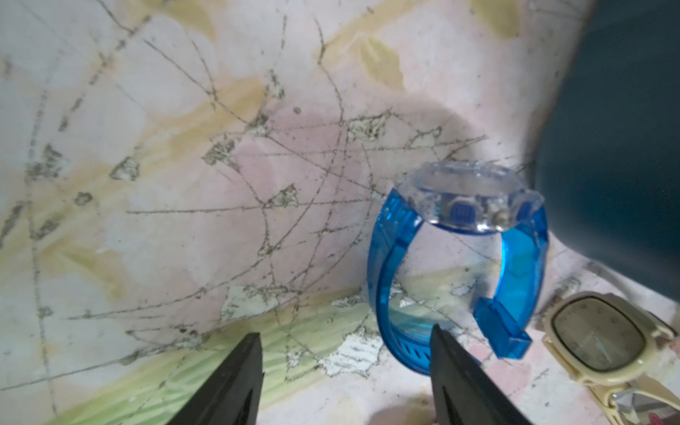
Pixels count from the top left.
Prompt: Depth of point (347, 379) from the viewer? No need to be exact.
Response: approx. 121 mm

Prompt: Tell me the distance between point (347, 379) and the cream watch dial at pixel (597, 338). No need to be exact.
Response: approx. 117 mm

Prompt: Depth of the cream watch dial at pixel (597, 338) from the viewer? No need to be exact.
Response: approx. 120 mm

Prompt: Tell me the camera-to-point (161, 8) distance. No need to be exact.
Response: approx. 74 mm

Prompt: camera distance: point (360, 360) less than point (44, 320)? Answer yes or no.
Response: no

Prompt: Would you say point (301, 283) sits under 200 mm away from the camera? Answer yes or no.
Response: yes

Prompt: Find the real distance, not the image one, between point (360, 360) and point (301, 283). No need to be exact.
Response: approx. 46 mm

